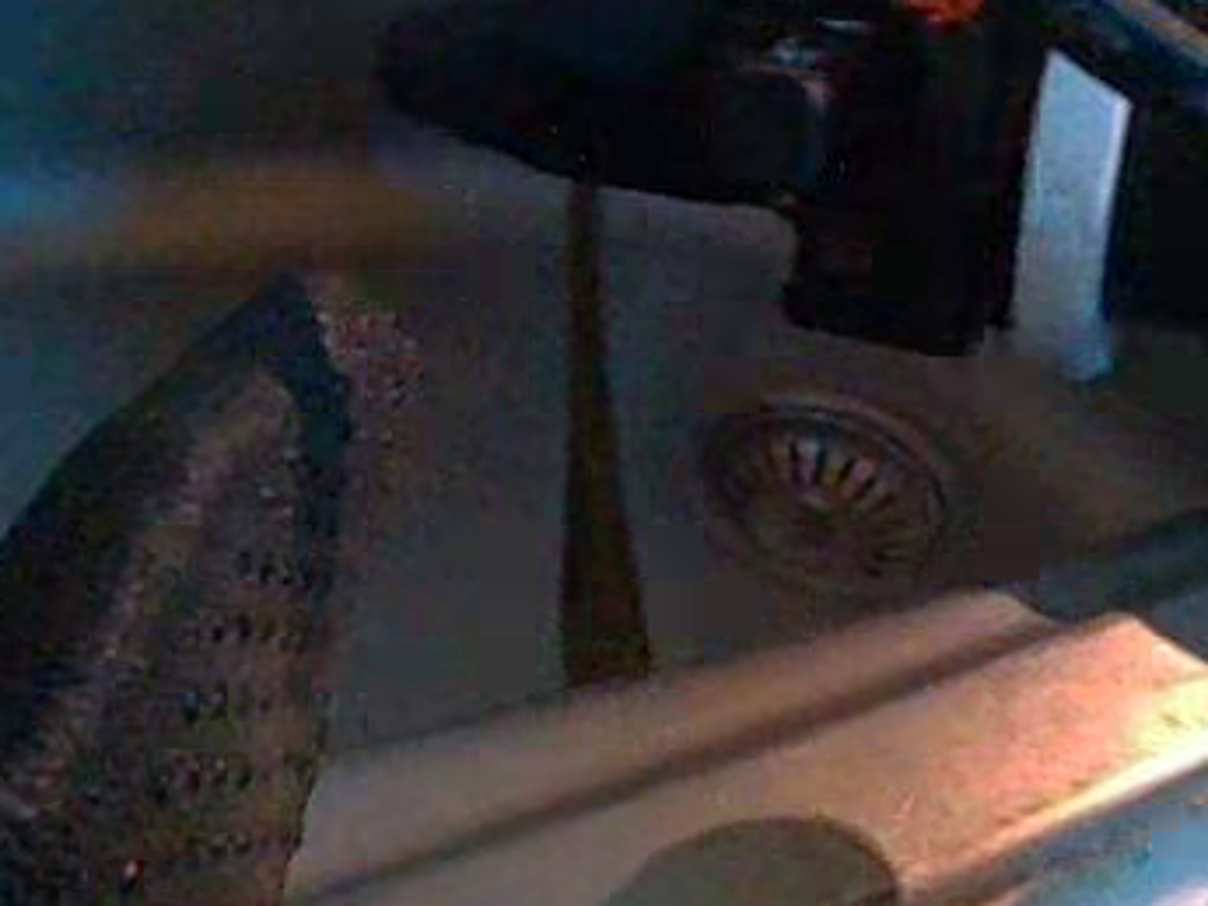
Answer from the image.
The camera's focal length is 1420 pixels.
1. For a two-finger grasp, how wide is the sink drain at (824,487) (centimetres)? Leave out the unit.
7.4
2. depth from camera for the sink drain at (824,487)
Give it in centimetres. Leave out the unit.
44.1
